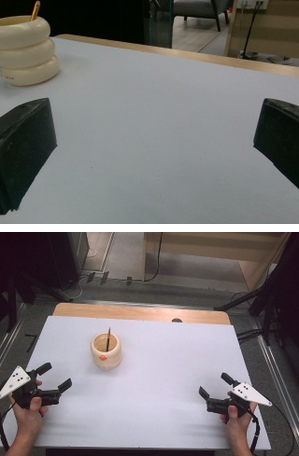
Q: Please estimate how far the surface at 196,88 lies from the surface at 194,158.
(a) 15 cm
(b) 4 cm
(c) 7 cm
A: a
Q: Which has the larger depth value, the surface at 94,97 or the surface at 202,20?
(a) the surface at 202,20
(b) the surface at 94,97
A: a
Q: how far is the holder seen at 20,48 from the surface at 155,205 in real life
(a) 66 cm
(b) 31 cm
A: b
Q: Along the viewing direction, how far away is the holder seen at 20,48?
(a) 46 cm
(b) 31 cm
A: b
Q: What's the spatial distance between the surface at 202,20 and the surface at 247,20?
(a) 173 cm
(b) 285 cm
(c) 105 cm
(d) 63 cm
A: b
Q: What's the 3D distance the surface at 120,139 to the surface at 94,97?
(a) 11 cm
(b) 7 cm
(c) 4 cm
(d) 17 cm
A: a
